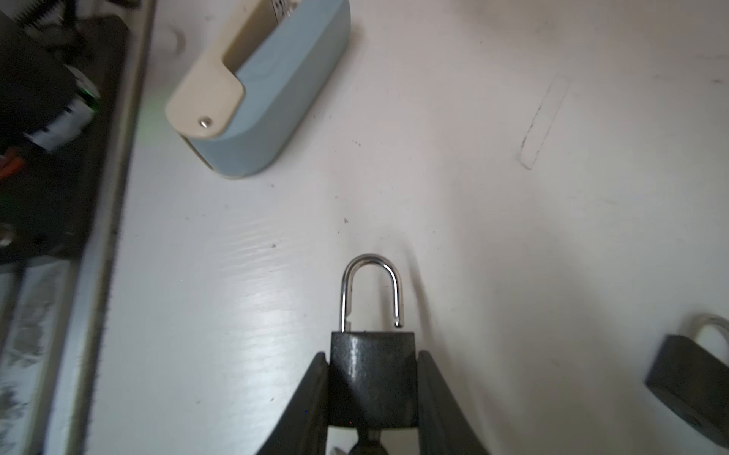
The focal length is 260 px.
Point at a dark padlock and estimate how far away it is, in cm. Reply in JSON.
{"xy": [373, 368], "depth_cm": 8.8}
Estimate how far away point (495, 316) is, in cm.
13.4
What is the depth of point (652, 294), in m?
0.14
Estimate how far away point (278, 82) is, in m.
0.15
